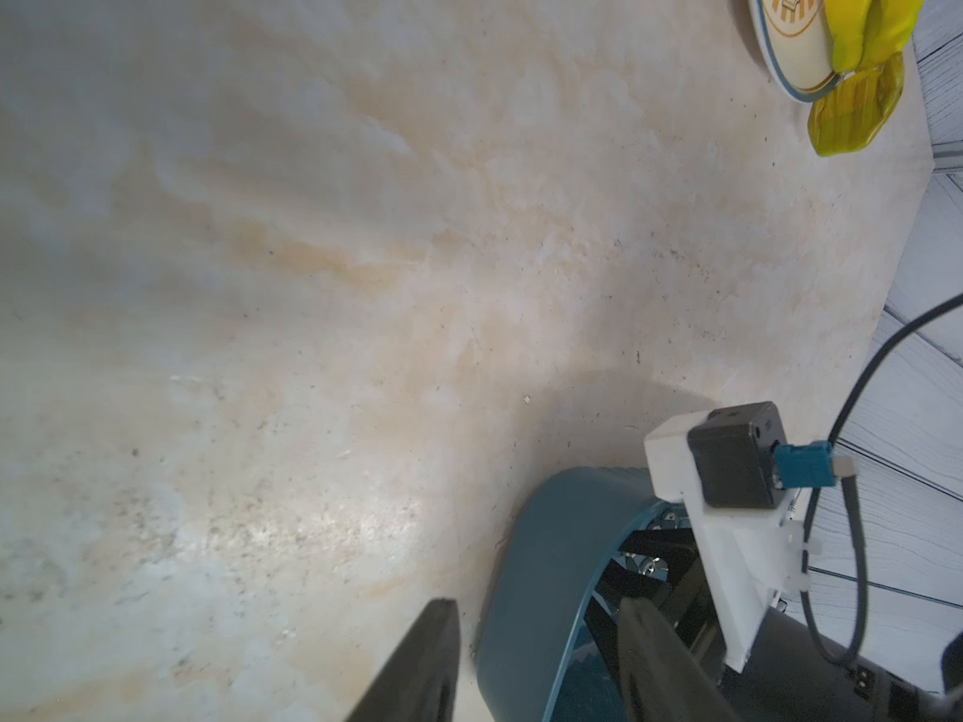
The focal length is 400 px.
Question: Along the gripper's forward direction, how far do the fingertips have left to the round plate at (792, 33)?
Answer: 25.7 cm

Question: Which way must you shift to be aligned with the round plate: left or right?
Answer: right

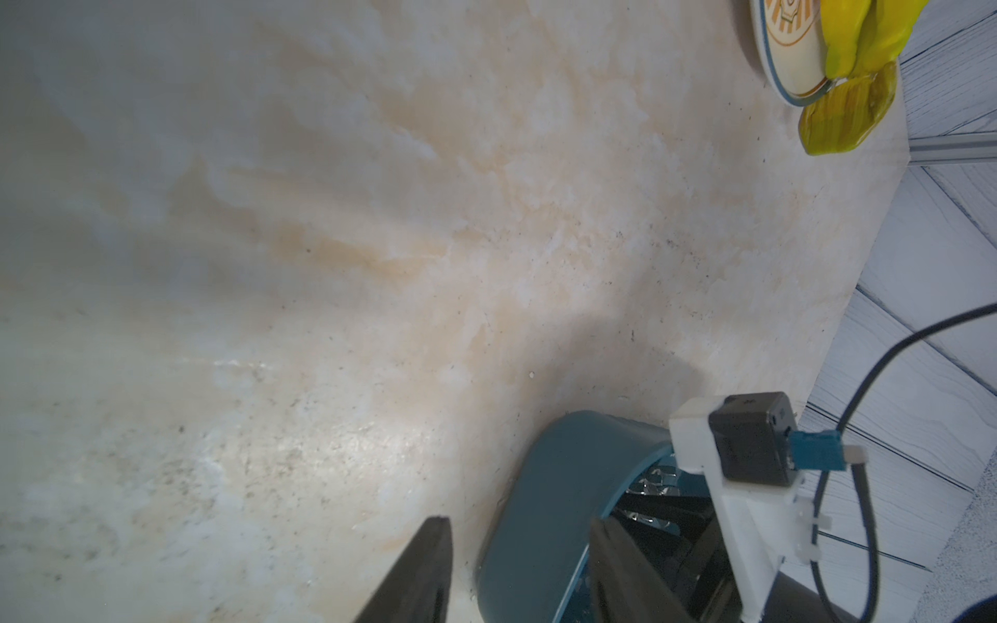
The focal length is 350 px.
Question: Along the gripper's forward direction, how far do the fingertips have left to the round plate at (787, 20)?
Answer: 22.9 cm

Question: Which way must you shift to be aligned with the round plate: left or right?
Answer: right

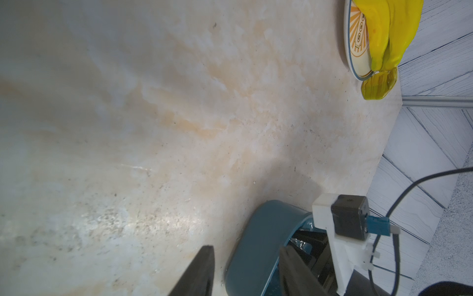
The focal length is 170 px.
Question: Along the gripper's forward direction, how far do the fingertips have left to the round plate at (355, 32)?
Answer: 25.6 cm

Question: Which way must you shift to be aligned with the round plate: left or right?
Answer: right

